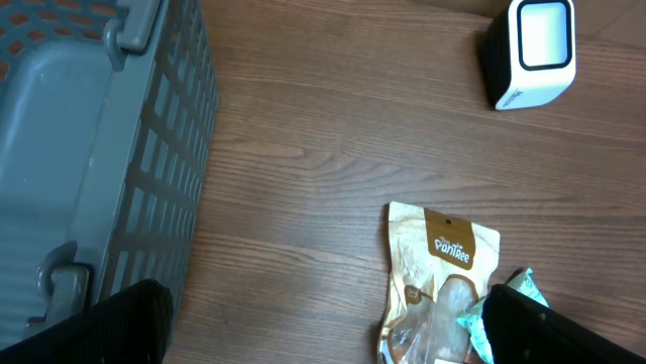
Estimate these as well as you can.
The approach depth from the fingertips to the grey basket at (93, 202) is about 4.7 centimetres.
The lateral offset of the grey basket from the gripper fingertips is 9.6 centimetres to the left.
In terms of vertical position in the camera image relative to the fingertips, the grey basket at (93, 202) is further up.
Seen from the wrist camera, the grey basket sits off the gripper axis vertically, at 0.5 centimetres up.
